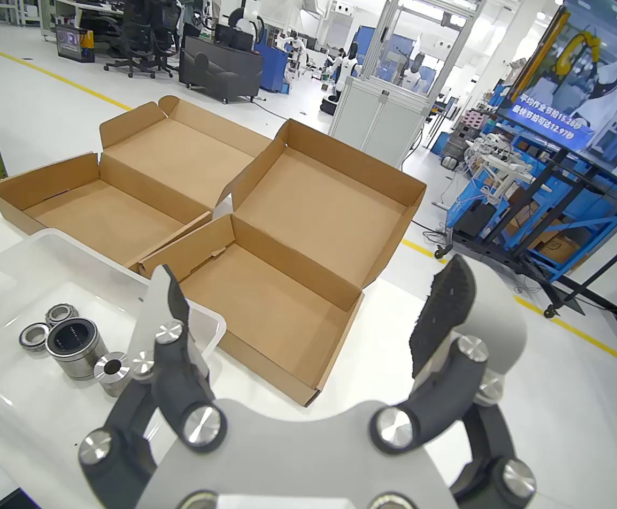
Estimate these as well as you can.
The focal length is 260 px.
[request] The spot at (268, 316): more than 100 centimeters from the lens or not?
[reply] no
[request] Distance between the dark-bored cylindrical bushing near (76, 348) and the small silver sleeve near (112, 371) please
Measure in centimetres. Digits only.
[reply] 4.7
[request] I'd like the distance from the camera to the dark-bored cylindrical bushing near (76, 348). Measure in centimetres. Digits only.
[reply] 27.9
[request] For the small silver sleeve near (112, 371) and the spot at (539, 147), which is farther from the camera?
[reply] spot at (539, 147)
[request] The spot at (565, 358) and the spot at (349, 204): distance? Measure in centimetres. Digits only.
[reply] 209.9
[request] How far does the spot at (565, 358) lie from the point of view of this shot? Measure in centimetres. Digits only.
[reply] 157.3
